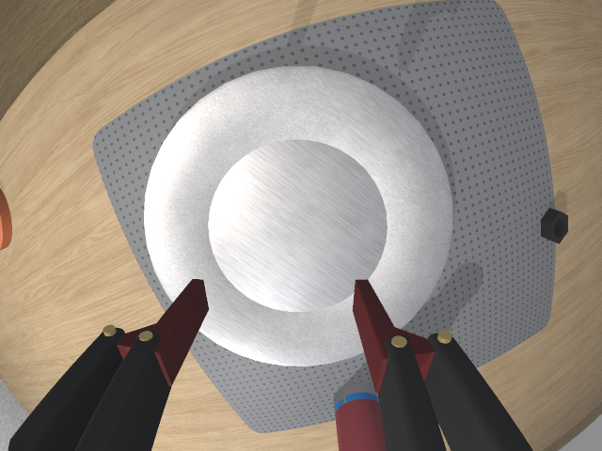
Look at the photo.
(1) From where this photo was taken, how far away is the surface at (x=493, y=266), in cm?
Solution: Roughly 22.7 centimeters
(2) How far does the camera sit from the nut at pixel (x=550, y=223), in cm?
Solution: Roughly 19.9 centimeters
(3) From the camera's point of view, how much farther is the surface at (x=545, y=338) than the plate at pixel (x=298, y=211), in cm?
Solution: Roughly 4.6 centimeters
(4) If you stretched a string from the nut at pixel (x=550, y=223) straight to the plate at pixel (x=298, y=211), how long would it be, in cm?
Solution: Roughly 25.2 centimeters
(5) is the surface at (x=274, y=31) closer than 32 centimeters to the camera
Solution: Yes
